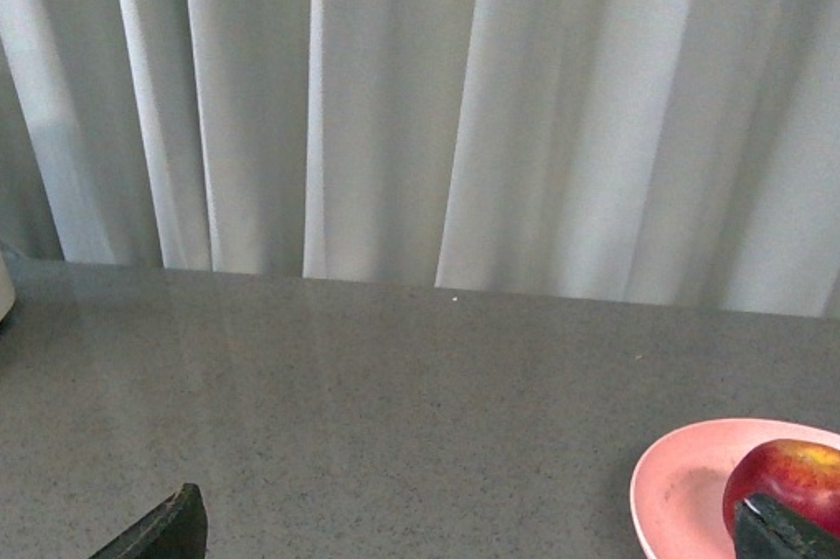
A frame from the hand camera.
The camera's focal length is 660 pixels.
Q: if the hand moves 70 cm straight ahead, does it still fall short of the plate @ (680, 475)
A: nope
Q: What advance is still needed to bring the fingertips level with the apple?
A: The approach depth from the fingertips to the apple is about 21.1 cm.
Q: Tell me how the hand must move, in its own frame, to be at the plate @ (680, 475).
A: The TCP reaches the plate @ (680, 475) after a tool-frame translation of 18.7 cm right, 22.3 cm down and 28.6 cm forward.
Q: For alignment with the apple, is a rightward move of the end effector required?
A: yep
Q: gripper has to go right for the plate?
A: yep
